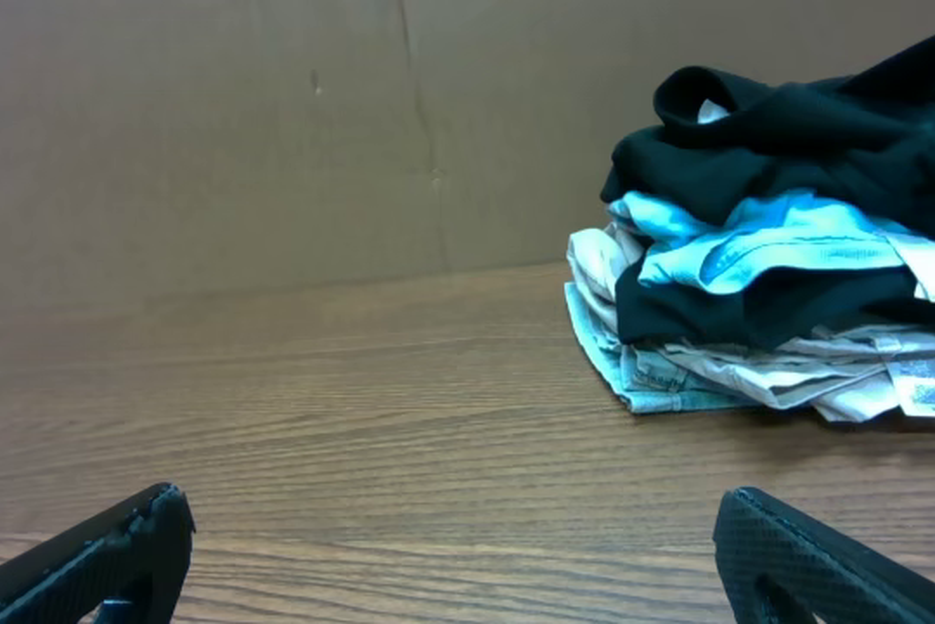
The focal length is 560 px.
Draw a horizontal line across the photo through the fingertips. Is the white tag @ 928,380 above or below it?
above
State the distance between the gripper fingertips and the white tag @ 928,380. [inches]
13.0in
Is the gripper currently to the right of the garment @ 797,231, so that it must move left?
no
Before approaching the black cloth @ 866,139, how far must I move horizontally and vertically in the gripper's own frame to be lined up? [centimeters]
22.3cm right / 3.0cm up
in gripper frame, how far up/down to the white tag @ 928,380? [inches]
3.5in down
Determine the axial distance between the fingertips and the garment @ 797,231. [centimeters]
22.2cm
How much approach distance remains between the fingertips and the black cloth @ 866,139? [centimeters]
24.1cm
